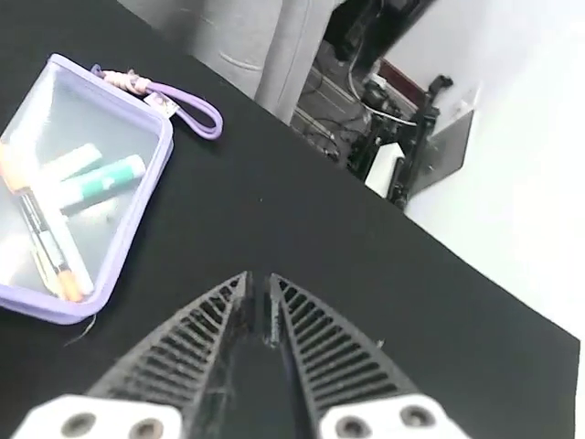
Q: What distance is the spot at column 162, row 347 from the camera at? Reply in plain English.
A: I'd say 0.097m.
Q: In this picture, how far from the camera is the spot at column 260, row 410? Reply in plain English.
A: Estimated at 0.368m.
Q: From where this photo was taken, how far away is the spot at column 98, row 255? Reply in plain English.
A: About 0.356m.
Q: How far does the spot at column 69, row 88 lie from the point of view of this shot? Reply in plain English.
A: Estimated at 0.394m.
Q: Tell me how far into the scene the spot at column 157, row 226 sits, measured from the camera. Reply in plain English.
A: The camera is 0.383m from the spot at column 157, row 226.
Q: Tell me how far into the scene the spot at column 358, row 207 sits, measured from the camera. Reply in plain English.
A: About 0.491m from the camera.
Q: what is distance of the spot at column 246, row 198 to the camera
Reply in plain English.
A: Maybe 0.428m.
